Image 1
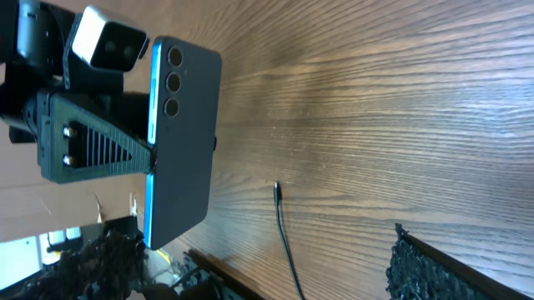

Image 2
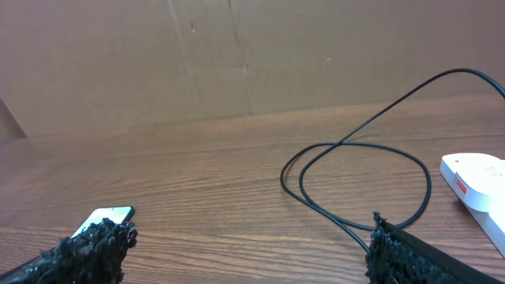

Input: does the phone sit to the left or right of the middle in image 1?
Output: left
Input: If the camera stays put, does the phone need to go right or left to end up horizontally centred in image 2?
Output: right
